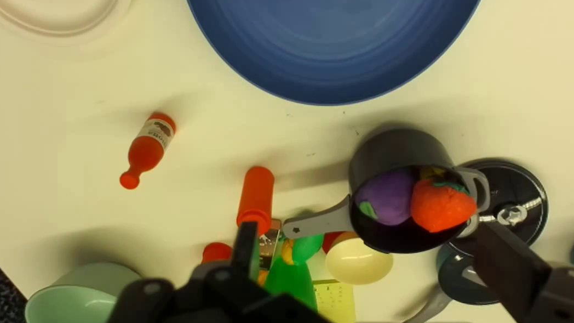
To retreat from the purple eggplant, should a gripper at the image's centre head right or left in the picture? Left.
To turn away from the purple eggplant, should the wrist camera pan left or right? Left.
